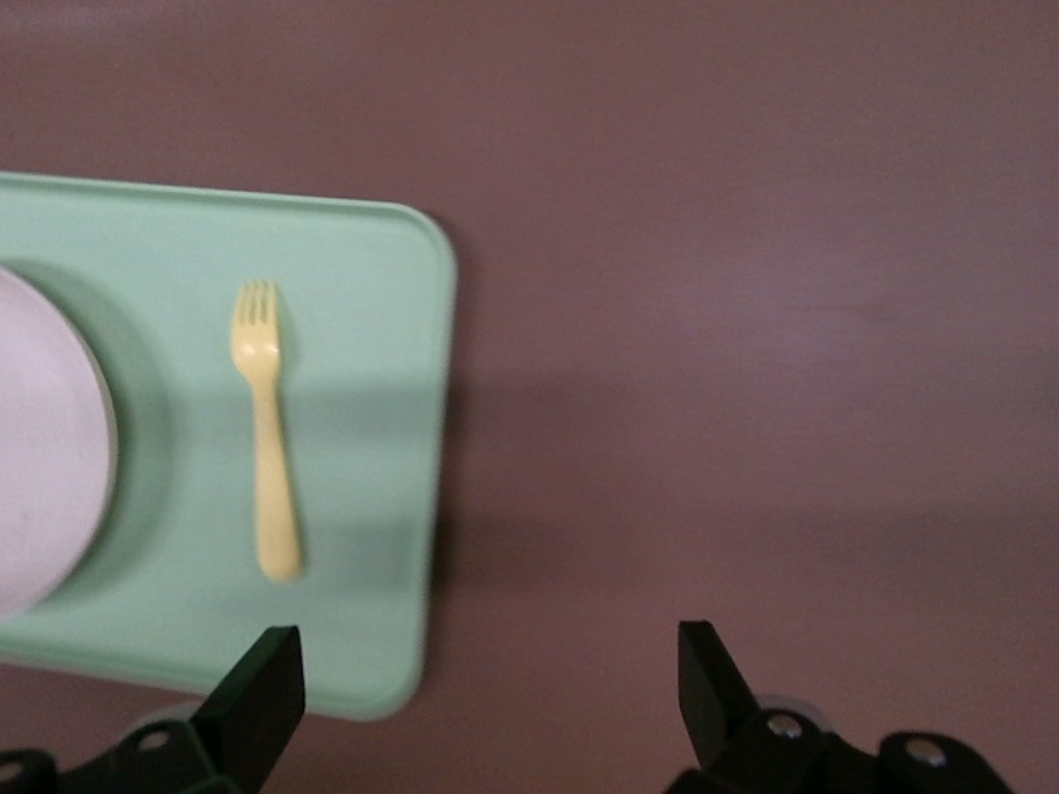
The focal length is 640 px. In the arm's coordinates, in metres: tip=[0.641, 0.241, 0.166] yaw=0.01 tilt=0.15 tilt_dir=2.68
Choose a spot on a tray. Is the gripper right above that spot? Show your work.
Tray: at (381, 331)
Spot straight below the gripper: (549, 508)
Offset right in the picture: about -0.081 m
Offset up in the picture: about 0.087 m
Picture right, in the arm's axes = (cos(yaw), sin(yaw)) = (cos(0.01), sin(0.01)) = (1.000, 0.010)
Picture up, in the arm's axes = (-sin(yaw), cos(yaw)) = (-0.010, 1.000)
Move = offset right * picture right + offset up * picture up = -0.081 * (1.000, 0.010) + 0.087 * (-0.010, 1.000) = (-0.082, 0.086) m
Goal = tip + move = (0.641, 0.241) + (-0.082, 0.086) = (0.559, 0.327) m
Distance to move = sqrt((-0.082)^2 + 0.086^2) = 0.119 m
Lined up (within 0.02 m)? 0.119 >= 0.02, so no
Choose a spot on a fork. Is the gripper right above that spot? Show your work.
Fork: at (267, 430)
Spot straight below the gripper: (549, 508)
Offset right in the picture: about -0.142 m
Offset up in the picture: about 0.038 m
Picture right, in the arm's axes = (cos(yaw), sin(yaw)) = (cos(0.01), sin(0.01)) = (1.000, 0.010)
Picture up, in the arm's axes = (-sin(yaw), cos(yaw)) = (-0.010, 1.000)
Move = offset right * picture right + offset up * picture up = -0.142 * (1.000, 0.010) + 0.038 * (-0.010, 1.000) = (-0.142, 0.037) m
Goal = tip + move = (0.641, 0.241) + (-0.142, 0.037) = (0.499, 0.278) m
Distance to move = sqrt((-0.142)^2 + 0.037^2) = 0.147 m
Lined up (within 0.02 m)? 0.147 >= 0.02, so no
